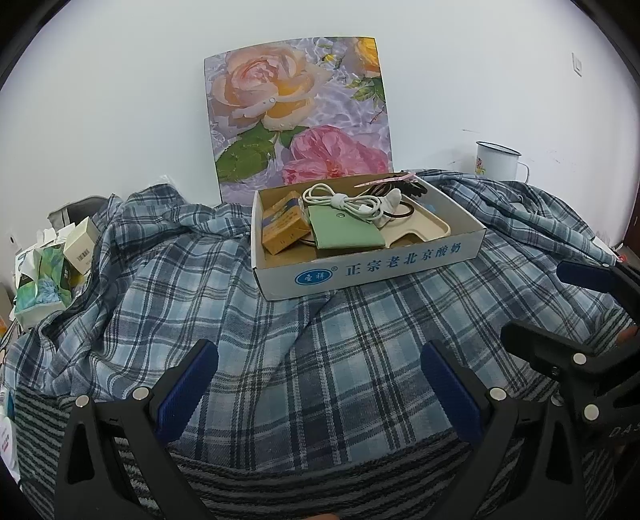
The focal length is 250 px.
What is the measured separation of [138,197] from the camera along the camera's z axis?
0.301 metres

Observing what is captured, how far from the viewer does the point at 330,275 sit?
8.09 inches

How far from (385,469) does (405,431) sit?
0.033 metres

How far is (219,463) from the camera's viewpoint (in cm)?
10.3

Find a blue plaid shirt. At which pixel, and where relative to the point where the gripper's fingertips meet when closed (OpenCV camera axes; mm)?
(312,360), offset (-5, 30, 38)

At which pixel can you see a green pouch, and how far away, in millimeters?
[343,234], 246 millimeters

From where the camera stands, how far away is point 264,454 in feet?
0.373

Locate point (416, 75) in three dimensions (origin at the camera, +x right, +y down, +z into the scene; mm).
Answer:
(191, -386, 346)

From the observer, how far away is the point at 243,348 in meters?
0.174

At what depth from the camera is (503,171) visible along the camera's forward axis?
1.167ft

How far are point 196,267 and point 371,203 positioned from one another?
8.48 inches

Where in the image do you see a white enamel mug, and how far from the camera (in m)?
(498, 159), 0.347 m

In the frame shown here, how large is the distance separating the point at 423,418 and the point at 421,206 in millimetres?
225

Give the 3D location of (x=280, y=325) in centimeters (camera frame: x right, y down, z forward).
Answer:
(-3.1, 4.3, 18.5)

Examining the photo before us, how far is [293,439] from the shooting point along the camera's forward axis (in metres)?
0.122

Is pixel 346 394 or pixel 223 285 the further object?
pixel 223 285

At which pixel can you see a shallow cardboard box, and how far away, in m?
[376, 270], 0.213 m

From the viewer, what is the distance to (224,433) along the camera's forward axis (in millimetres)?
119

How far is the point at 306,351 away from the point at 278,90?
1.230 ft

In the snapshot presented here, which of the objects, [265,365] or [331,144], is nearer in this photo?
[265,365]

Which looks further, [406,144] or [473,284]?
[406,144]

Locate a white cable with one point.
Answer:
(343, 202)

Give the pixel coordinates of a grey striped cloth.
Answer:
[303, 488]
